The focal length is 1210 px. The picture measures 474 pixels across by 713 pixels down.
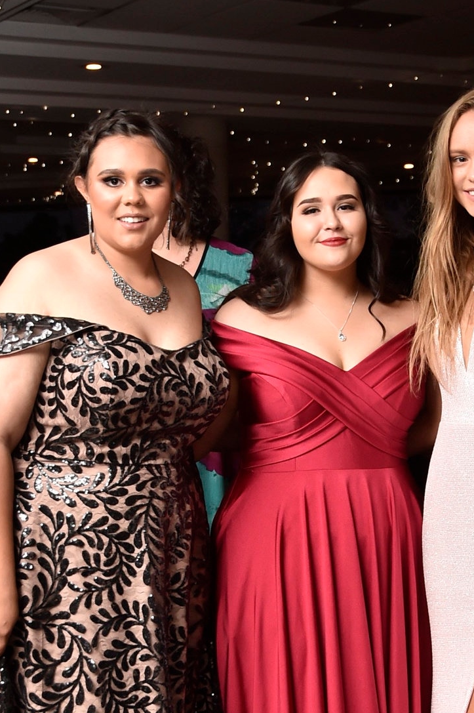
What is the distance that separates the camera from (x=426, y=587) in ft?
7.73

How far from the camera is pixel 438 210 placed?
2.37m

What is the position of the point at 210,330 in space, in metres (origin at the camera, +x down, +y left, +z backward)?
(-0.05, 0.05, -2.46)

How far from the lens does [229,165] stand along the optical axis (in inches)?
419

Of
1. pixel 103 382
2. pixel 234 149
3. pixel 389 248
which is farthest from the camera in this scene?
pixel 234 149

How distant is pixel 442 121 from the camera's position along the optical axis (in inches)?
91.6

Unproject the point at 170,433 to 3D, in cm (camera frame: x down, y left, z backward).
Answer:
(14, 12, -226)

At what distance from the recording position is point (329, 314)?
2.47m

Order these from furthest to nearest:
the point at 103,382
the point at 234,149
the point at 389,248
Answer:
1. the point at 234,149
2. the point at 389,248
3. the point at 103,382

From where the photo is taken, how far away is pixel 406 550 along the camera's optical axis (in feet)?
7.86

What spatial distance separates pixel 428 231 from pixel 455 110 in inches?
9.3

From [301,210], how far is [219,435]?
48cm

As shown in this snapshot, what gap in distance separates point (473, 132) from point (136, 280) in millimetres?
675

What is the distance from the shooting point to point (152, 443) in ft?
7.33

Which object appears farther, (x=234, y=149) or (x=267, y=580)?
(x=234, y=149)

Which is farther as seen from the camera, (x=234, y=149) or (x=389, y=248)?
(x=234, y=149)

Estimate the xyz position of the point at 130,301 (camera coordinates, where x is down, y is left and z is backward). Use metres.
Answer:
(-0.10, 0.20, -2.27)

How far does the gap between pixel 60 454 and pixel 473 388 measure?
775mm

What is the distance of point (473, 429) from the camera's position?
2.27 metres

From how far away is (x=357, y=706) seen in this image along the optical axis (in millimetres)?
2327

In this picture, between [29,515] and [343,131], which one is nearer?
[29,515]

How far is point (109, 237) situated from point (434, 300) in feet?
2.08

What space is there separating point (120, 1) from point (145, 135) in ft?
20.0
